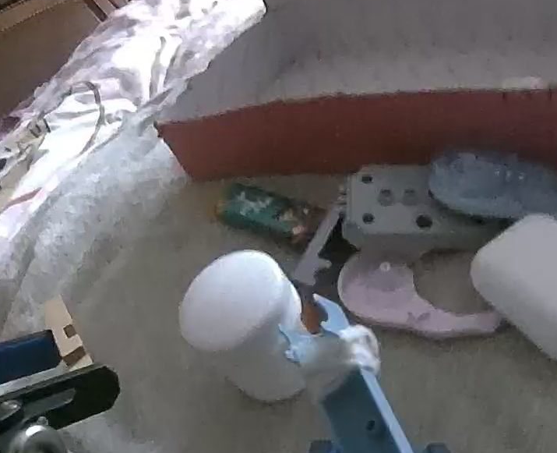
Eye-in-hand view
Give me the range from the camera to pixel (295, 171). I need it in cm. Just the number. 27.2
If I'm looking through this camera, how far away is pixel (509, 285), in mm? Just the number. 143
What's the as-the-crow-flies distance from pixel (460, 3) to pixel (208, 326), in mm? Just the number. 290
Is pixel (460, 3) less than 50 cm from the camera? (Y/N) Y
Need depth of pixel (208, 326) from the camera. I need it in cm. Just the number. 15.3
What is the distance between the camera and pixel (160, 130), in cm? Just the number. 30.2
